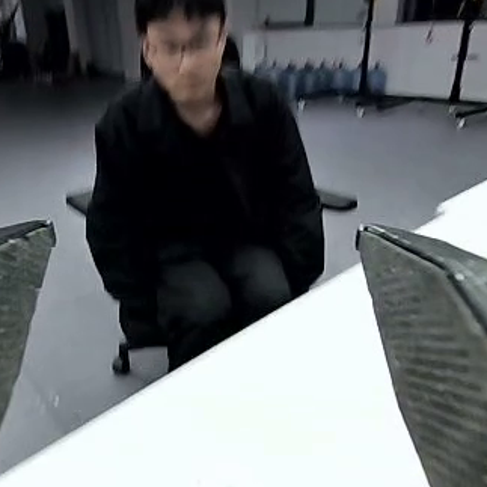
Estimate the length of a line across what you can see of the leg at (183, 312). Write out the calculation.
Real size ~ 15.4 cm
Edge pixels: (158, 319), (230, 302)
Apparent size = sqrt((230 - 158)**2 + (319 - 302)**2) = 74 px
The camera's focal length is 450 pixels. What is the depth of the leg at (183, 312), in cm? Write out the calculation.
Distance = focal length * real size / apparent size = 450 * 15.4 / 74 = 93.6 cm
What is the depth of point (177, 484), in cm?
38.4
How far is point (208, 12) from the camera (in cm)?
77.2
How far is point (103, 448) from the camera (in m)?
0.417
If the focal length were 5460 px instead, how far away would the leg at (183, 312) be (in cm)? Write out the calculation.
Distance = focal length * real size / apparent size = 5460 * 15.4 / 74 = 1136.3 cm
